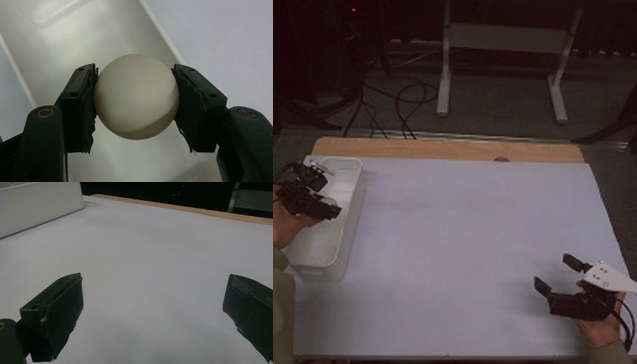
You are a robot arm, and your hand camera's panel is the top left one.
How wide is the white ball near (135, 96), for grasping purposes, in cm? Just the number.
4.0
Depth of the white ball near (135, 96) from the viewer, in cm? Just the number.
8.6
